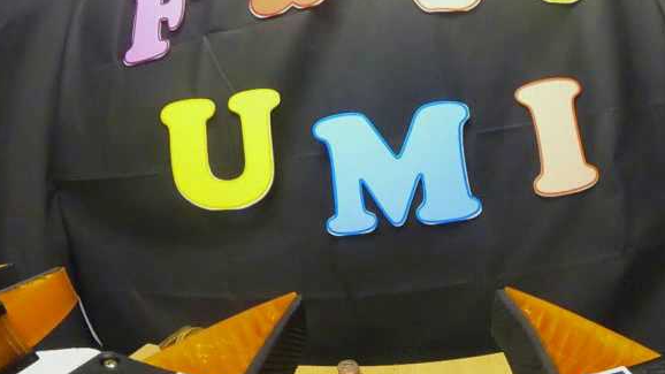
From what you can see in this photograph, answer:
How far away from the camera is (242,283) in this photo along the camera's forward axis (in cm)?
85.6

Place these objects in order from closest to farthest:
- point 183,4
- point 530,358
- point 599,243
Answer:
point 530,358
point 599,243
point 183,4

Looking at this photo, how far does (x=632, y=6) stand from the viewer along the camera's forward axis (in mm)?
630

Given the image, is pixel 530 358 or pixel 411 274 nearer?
pixel 530 358

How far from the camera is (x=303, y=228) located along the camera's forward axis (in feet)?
2.721

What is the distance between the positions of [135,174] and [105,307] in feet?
1.482

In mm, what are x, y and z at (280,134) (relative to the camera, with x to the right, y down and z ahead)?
(-121, -133, 832)

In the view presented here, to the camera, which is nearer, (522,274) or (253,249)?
(522,274)

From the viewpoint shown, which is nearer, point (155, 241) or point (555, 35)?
point (555, 35)

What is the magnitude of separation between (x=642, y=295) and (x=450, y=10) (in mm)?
943

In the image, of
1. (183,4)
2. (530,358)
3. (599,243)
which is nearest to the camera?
(530,358)

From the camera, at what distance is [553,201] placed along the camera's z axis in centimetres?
71.4

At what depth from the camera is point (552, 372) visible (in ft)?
0.252

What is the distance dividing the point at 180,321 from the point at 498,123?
985 mm

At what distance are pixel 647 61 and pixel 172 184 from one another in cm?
125.3

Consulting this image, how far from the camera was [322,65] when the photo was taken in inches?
32.14

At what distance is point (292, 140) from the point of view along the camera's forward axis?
0.828 m

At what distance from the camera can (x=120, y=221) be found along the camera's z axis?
0.883 meters

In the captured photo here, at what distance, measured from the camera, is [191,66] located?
2.810 ft

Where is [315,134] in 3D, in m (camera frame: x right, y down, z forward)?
(-0.039, -0.132, 0.819)

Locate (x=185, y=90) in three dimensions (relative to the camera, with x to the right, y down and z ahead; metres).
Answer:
(-0.381, -0.260, 0.858)

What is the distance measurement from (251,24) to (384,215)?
620 mm

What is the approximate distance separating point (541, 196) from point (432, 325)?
416mm
